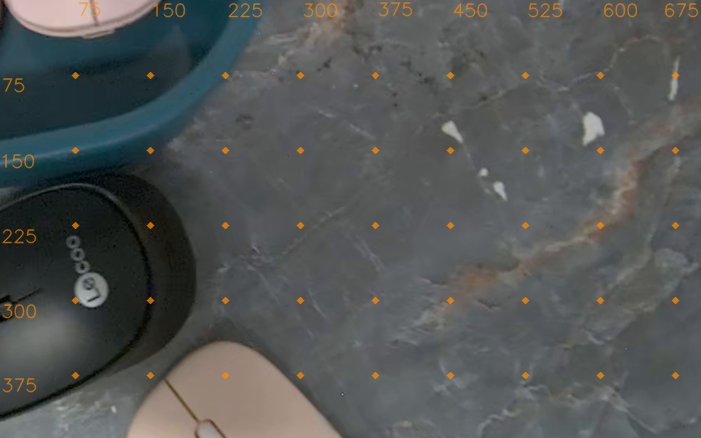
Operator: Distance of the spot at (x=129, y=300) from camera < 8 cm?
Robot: No.
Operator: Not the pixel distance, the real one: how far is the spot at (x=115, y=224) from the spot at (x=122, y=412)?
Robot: It's about 6.2 cm.
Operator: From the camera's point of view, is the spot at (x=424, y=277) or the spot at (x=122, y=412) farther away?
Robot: That would be the spot at (x=424, y=277).
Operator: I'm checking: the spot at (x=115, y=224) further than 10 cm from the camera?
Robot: Yes.
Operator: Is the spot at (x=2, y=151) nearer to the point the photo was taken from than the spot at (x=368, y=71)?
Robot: Yes.
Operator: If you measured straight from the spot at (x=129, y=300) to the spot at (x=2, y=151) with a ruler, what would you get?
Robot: Somewhere around 5.6 cm.
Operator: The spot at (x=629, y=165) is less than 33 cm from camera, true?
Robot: Yes.
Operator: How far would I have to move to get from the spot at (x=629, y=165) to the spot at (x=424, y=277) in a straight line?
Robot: Approximately 7.9 cm.
